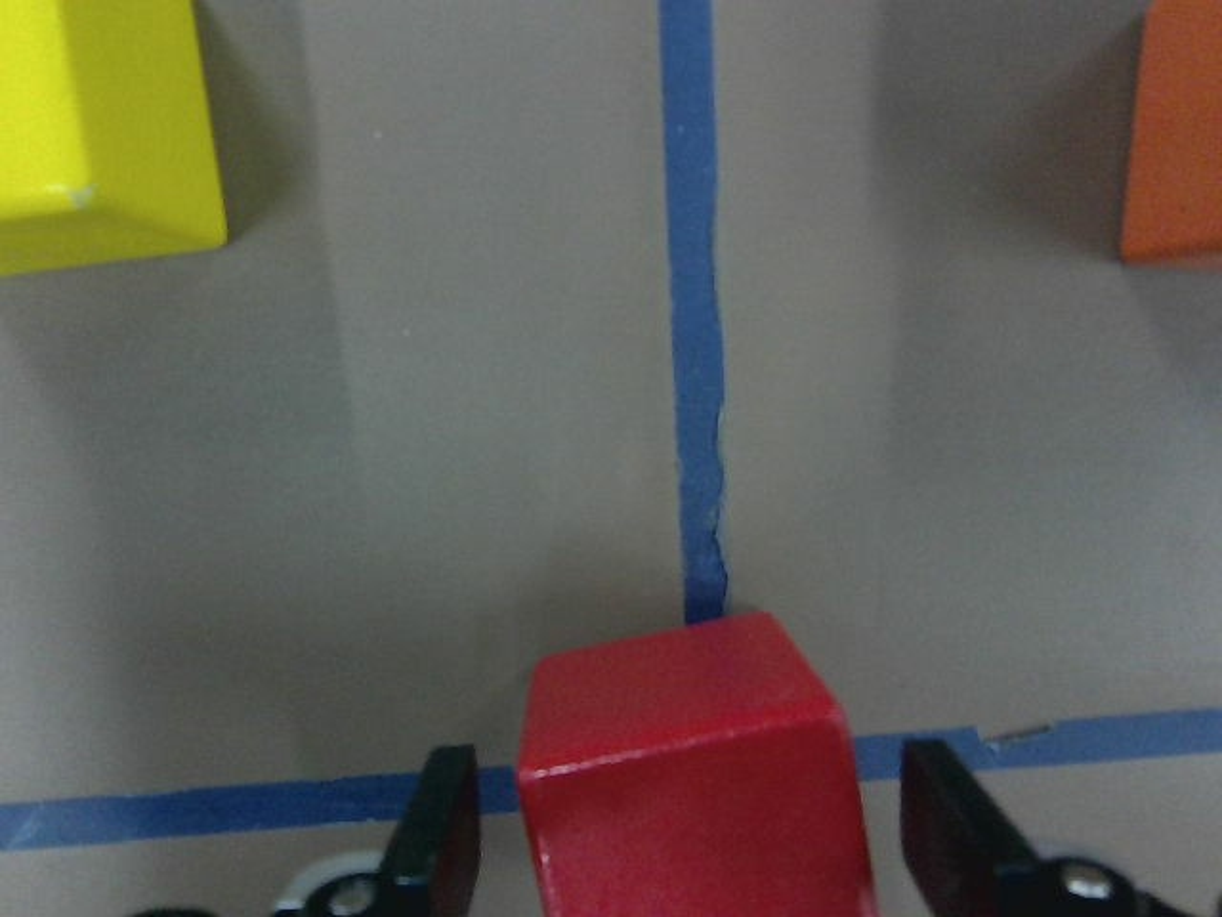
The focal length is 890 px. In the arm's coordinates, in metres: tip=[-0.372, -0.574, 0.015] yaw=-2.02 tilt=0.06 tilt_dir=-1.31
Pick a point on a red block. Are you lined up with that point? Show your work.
Red block: at (690, 772)
Going straight down, the gripper lands at: (684, 779)
Error right in the image ≈ -0.003 m
Error up in the image ≈ 0.013 m
Image right, in the arm's axes = (cos(yaw), sin(yaw)) = (cos(-2.02), sin(-2.02)) = (-0.434, -0.901)
Image up, in the arm's axes = (-sin(yaw), cos(yaw)) = (0.901, -0.434)
Move = error right × image right + error up × image up = -0.003 × (-0.434, -0.901) + 0.013 × (0.901, -0.434) = (0.013, -0.003) m
New position = tip + move = (-0.372, -0.574) + (0.013, -0.003) = (-0.359, -0.577) m
Length of the move = √(0.013² + (-0.003)²) = 0.013 m
Lined up (within 0.02 m)? 0.013 < 0.02, so yes
